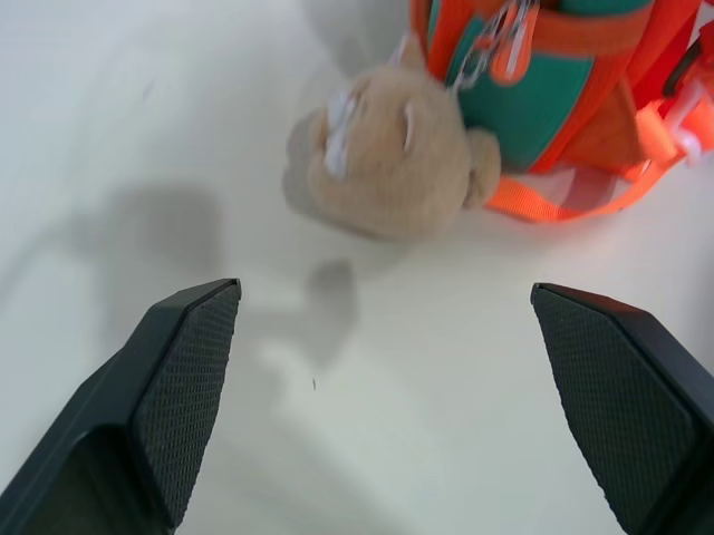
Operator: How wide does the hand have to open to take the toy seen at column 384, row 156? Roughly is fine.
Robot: 7 centimeters
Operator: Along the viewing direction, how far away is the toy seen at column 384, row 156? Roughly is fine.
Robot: 17 centimeters
